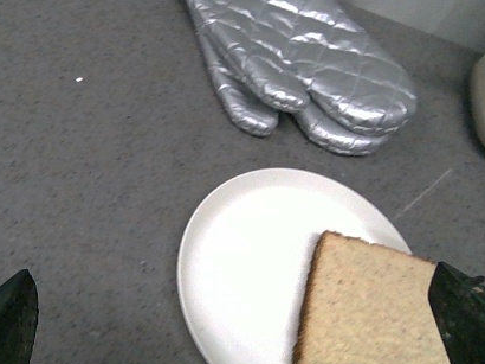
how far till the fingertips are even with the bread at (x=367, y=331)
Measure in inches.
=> About 6.0 inches along the axis.
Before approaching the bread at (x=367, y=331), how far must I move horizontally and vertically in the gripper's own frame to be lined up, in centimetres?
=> It's 11.4 centimetres to the right and 17.1 centimetres down.
